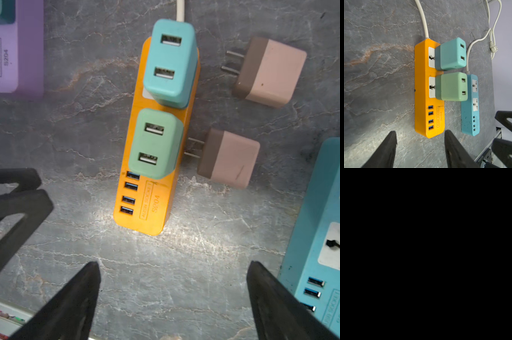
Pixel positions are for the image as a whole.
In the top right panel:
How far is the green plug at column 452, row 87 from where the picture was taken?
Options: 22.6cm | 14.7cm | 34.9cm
14.7cm
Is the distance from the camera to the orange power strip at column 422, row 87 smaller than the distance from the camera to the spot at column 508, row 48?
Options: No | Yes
Yes
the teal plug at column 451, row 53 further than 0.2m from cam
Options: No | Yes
No
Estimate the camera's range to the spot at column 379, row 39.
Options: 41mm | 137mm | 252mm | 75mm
137mm
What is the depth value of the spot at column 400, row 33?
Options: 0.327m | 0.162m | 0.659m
0.162m
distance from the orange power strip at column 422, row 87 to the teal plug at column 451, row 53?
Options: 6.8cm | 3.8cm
6.8cm
